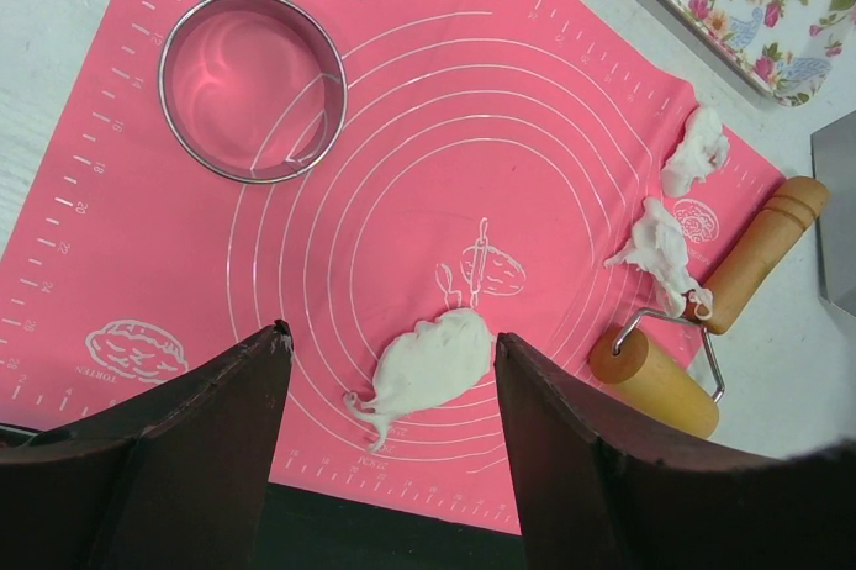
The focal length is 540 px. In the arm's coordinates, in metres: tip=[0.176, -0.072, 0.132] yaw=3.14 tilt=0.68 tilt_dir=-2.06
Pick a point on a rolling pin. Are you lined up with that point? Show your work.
Rolling pin: at (794, 205)
Spot straight below the gripper: (310, 244)
Gap right in the picture: about 0.302 m
Gap up in the picture: about 0.008 m
Picture right, in the arm's axes = (cos(yaw), sin(yaw)) = (cos(3.14), sin(3.14)) = (-1.000, 0.002)
Picture up, in the arm's axes = (-sin(yaw), cos(yaw)) = (-0.002, -1.000)
Move = gap right * picture right + gap up * picture up = 0.302 * (-1.000, 0.002) + 0.008 * (-0.002, -1.000) = (-0.302, -0.007) m
Goal = tip + move = (0.176, -0.072) + (-0.302, -0.007) = (-0.126, -0.079) m
Distance to move = sqrt((-0.302)^2 + (-0.007)^2) = 0.302 m
Lined up (within 0.02 m)? 0.302 >= 0.02, so no
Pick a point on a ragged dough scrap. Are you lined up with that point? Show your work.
Ragged dough scrap: at (436, 360)
Spot straight below the gripper: (310, 244)
Gap right in the picture: about 0.066 m
Gap up in the picture: about -0.070 m
Picture right, in the arm's axes = (cos(yaw), sin(yaw)) = (cos(3.14), sin(3.14)) = (-1.000, 0.002)
Picture up, in the arm's axes = (-sin(yaw), cos(yaw)) = (-0.002, -1.000)
Move = gap right * picture right + gap up * picture up = 0.066 * (-1.000, 0.002) + (-0.070) * (-0.002, -1.000) = (-0.066, 0.070) m
Goal = tip + move = (0.176, -0.072) + (-0.066, 0.070) = (0.110, -0.002) m
Distance to move = sqrt((-0.066)^2 + 0.070^2) = 0.096 m
Lined up (within 0.02 m)? 0.096 >= 0.02, so no
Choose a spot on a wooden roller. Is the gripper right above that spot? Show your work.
Wooden roller: at (642, 373)
Spot straight below the gripper: (310, 244)
Gap right in the picture: about 0.182 m
Gap up in the picture: about -0.082 m
Picture right, in the arm's axes = (cos(yaw), sin(yaw)) = (cos(3.14), sin(3.14)) = (-1.000, 0.002)
Picture up, in the arm's axes = (-sin(yaw), cos(yaw)) = (-0.002, -1.000)
Move = gap right * picture right + gap up * picture up = 0.182 * (-1.000, 0.002) + (-0.082) * (-0.002, -1.000) = (-0.182, 0.082) m
Goal = tip + move = (0.176, -0.072) + (-0.182, 0.082) = (-0.006, 0.010) m
Distance to move = sqrt((-0.182)^2 + 0.082^2) = 0.200 m
Lined up (within 0.02 m)? 0.200 >= 0.02, so no
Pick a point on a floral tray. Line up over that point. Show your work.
Floral tray: at (776, 21)
Spot straight below the gripper: (310, 244)
Gap right in the picture: about 0.281 m
Gap up in the picture: about 0.116 m
Picture right, in the arm's axes = (cos(yaw), sin(yaw)) = (cos(3.14), sin(3.14)) = (-1.000, 0.002)
Picture up, in the arm's axes = (-sin(yaw), cos(yaw)) = (-0.002, -1.000)
Move = gap right * picture right + gap up * picture up = 0.281 * (-1.000, 0.002) + 0.116 * (-0.002, -1.000) = (-0.281, -0.115) m
Goal = tip + move = (0.176, -0.072) + (-0.281, -0.115) = (-0.105, -0.187) m
Distance to move = sqrt((-0.281)^2 + (-0.115)^2) = 0.304 m
Already lined up (within 0.02 m)? 0.304 >= 0.02, so no
